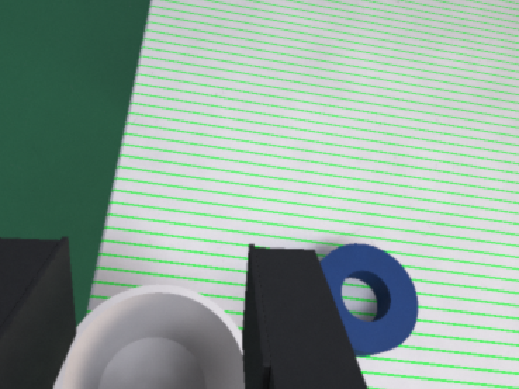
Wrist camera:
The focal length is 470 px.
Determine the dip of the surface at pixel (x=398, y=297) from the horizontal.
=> 0 deg
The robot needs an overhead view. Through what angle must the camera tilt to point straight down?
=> 28 deg
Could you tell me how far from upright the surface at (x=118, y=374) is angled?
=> 90 deg
